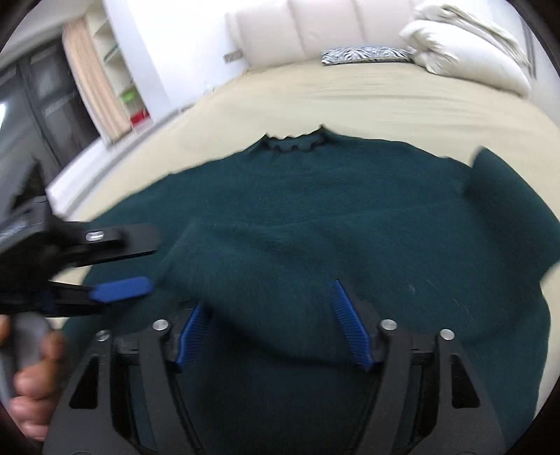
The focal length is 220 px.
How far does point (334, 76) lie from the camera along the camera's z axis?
757mm

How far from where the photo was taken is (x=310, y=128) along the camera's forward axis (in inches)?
15.80

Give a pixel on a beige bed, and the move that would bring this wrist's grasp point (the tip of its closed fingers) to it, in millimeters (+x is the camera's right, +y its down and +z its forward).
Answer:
[350,102], offset (195, -365, 348)

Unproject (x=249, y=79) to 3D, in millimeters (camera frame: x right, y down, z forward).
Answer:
(-179, -1006, 1221)

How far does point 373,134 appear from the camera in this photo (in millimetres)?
334

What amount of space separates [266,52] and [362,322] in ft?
5.847

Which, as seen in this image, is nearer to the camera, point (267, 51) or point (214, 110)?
point (214, 110)

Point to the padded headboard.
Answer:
[315, 31]

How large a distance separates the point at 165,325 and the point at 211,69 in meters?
2.177

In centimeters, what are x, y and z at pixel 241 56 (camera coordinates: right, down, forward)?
(-29.6, -147.3, 142.3)

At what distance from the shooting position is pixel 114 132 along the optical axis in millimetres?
1718

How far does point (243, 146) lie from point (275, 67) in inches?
53.96

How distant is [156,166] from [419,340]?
0.620m

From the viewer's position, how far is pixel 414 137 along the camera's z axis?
0.999 feet

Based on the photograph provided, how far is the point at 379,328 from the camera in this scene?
70 mm

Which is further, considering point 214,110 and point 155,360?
point 214,110

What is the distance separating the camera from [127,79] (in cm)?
152.6

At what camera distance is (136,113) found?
70.70 inches

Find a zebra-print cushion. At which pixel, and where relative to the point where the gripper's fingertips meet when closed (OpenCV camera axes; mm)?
(364, 54), offset (527, -1065, 772)

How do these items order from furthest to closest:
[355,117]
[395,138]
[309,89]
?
[309,89]
[355,117]
[395,138]

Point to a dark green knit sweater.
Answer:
(315, 209)
